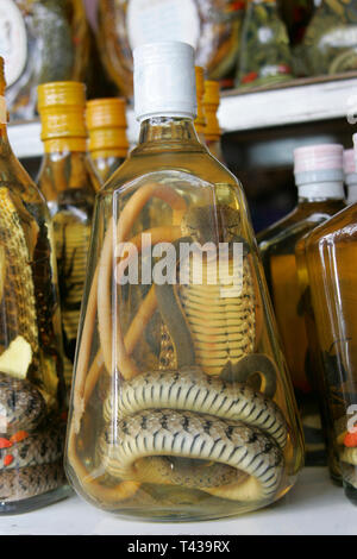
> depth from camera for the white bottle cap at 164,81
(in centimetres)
54.3 centimetres
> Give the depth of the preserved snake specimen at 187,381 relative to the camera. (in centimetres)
52.1 centimetres
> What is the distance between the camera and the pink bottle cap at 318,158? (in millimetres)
645 millimetres
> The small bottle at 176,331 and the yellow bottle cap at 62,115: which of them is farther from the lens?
The yellow bottle cap
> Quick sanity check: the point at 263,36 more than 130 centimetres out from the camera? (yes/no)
No
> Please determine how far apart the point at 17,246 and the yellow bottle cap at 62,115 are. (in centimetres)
11.0 centimetres
